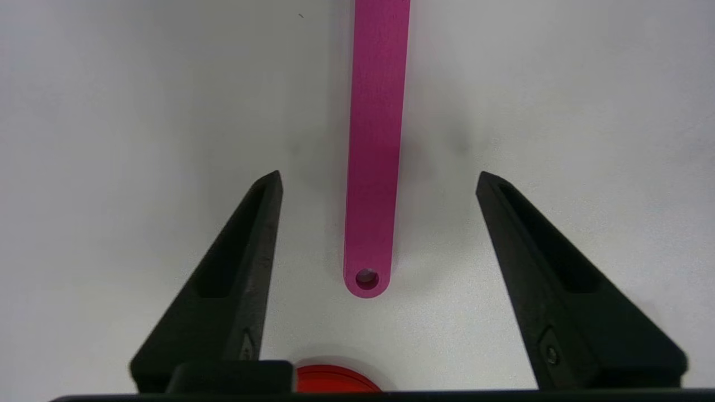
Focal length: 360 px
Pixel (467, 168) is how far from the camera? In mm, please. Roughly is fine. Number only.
139
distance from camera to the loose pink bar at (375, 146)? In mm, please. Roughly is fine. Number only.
126
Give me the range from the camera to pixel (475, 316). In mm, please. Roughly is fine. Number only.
153
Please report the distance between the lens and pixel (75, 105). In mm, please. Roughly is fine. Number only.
132
